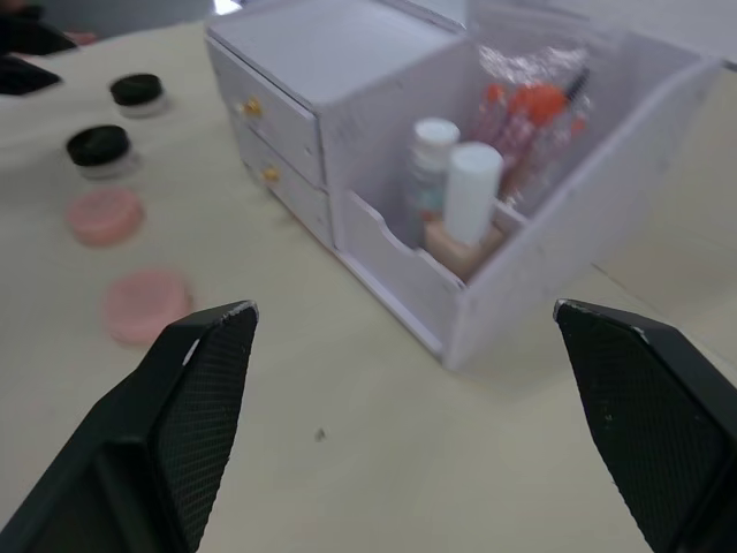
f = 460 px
Question: Consider two claims. First: the white cap at (477,164) is farther from the lens than the round pink makeup sponge. Second: the round pink makeup sponge is farther from the lens than the white cap at (477,164). Which one is wrong, the first claim or the second claim?
1: the first claim 2: the second claim
Answer: 1

Question: Suppose both were swapped for identical balls at the same spots. Which ball would appear larger, the round pink makeup sponge or the white cap at (477,164)?
1: the round pink makeup sponge 2: the white cap
Answer: 2

Question: If the image were spun a whole turn in its own plane, would the white cap at (477,164) lie to the left or right of the round pink makeup sponge?
1: left 2: right
Answer: 2

Question: If a wiper moved leftward across the whole photo, which would it pass later, the white cap at (477,164) or the round pink makeup sponge?
1: the white cap 2: the round pink makeup sponge
Answer: 2

